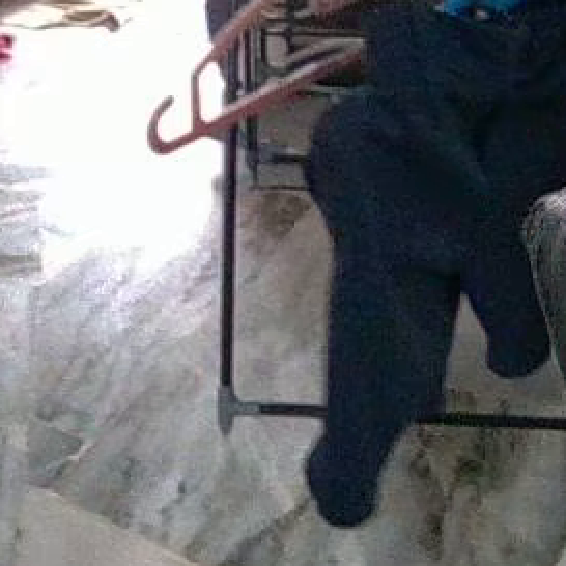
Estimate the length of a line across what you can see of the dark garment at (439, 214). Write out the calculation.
True size ≈ 35.0 cm
Endpoints: (340, 523), (504, 16)
Size in the image = √((504 - 340)² + (523 - 16)²) = 533 px
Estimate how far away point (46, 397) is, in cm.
119.8
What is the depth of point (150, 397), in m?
1.194
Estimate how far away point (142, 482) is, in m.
1.060
